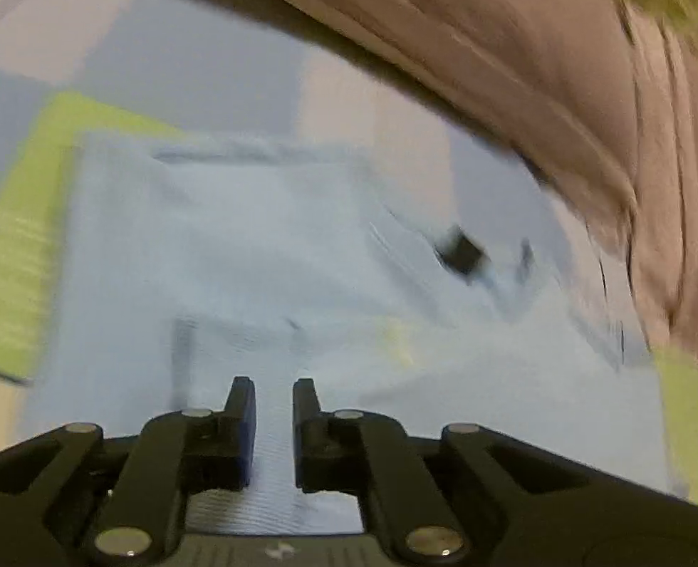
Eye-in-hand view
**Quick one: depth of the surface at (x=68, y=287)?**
196 mm

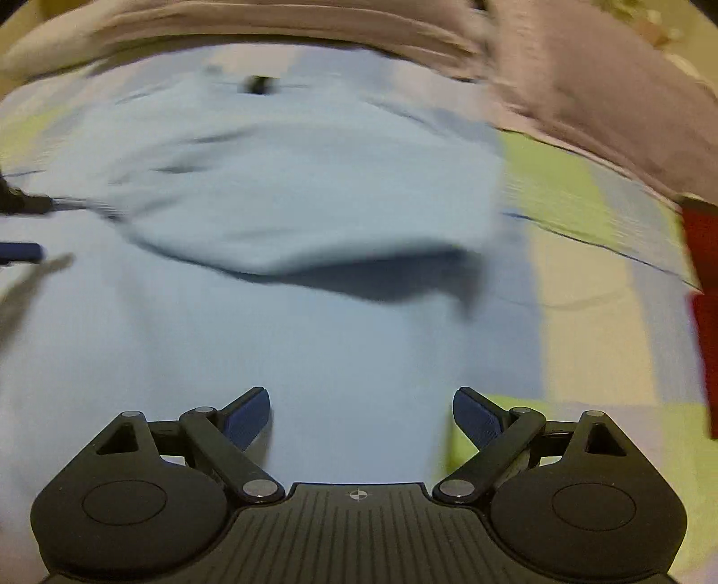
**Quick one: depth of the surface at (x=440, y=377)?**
180 mm

